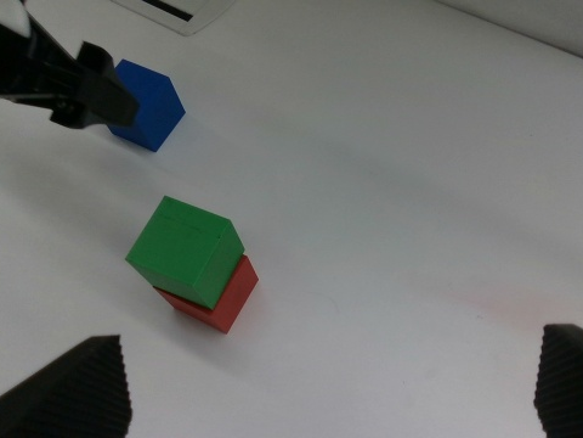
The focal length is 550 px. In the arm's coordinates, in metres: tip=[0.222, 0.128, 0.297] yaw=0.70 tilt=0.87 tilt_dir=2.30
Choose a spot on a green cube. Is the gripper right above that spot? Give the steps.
Green cube: pixel (186, 251)
Where the gripper would land: below the image
Offset right in the image ≈ -0.096 m
Offset up in the image ≈ 0.119 m
Image right, in the arm's axes = (cos(yaw), sin(yaw)) = (cos(0.70), sin(0.70)) = (0.765, 0.644)
Image up, in the arm's axes = (-sin(yaw), cos(yaw)) = (-0.644, 0.765)
Move = offset right * image right + offset up * image up = -0.096 * (0.765, 0.644) + 0.119 * (-0.644, 0.765) = (-0.150, 0.029) m
New position = tip + move = (0.222, 0.128) + (-0.150, 0.029) = (0.072, 0.157) m
Distance to move = sqrt((-0.150)^2 + 0.029^2) = 0.153 m
Lined up (within 0.02 m)? 0.153 >= 0.02, so no
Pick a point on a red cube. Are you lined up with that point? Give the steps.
Red cube: pixel (233, 299)
Where the gripper would land: below the image
Offset right in the image ≈ -0.079 m
Offset up in the image ≈ 0.115 m
Image right, in the arm's axes = (cos(yaw), sin(yaw)) = (cos(0.70), sin(0.70)) = (0.765, 0.644)
Image up, in the arm's axes = (-sin(yaw), cos(yaw)) = (-0.644, 0.765)
Move = offset right * image right + offset up * image up = -0.079 * (0.765, 0.644) + 0.115 * (-0.644, 0.765) = (-0.134, 0.037) m
New position = tip + move = (0.222, 0.128) + (-0.134, 0.037) = (0.088, 0.165) m
Distance to move = sqrt((-0.134)^2 + 0.037^2) = 0.139 m
Lined up (within 0.02 m)? 0.139 >= 0.02, so no
